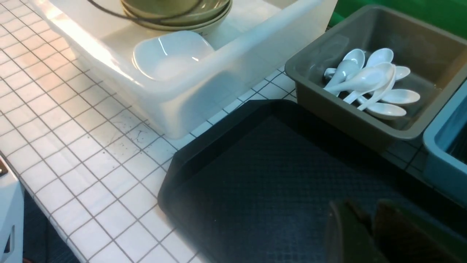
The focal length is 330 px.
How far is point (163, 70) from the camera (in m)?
0.565
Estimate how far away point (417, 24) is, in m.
0.628
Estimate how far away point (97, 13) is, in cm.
71.7
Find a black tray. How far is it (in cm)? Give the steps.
Location: (262, 175)
Edges: (163, 181), (420, 181)
Size in the image = 420 - 163 = 257 px
Real size ≈ 39.3 cm
Depth = focal length × real size / size in the image = 330 × 39.3 / 257 = 50.5 cm
